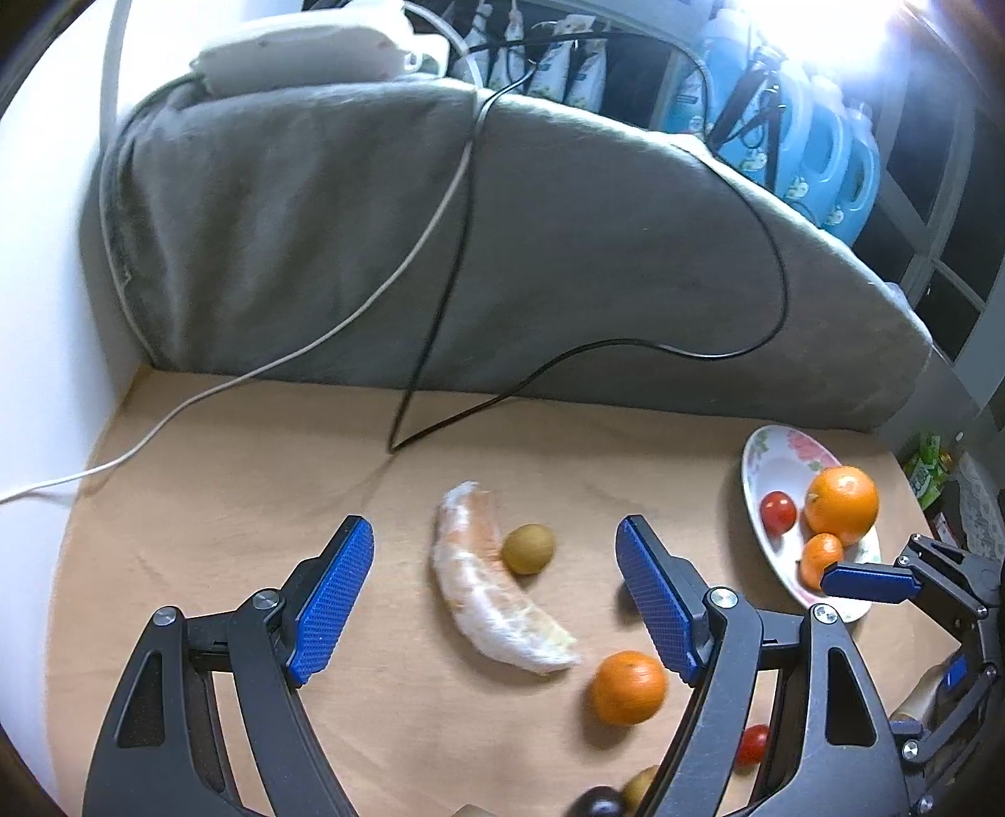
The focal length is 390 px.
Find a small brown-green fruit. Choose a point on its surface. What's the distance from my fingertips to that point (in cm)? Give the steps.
Where the fingertips would meet: at (493, 519), depth: about 13.1 cm
Small brown-green fruit: at (529, 548), depth: about 16.8 cm
Ahead = object depth - fingertip depth = 16.8 - 13.1 = 3.7 cm
Right of the fingertips: about 1.6 cm
Down from the fingertips: about 2.4 cm
Straight-line distance = sqrt(ahead^2 + right^2 + down^2) = sqrt(3.7^2 + 1.6^2 + 2.4^2) = 4.7 cm
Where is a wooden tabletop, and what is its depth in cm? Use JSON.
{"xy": [252, 472], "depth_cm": 17.9}
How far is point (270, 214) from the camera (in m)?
0.152
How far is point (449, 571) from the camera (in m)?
0.153
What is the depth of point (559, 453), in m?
0.236
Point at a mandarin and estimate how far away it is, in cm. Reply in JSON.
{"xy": [629, 687], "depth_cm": 12.0}
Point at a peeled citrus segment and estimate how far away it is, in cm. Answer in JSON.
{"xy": [490, 597], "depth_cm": 14.8}
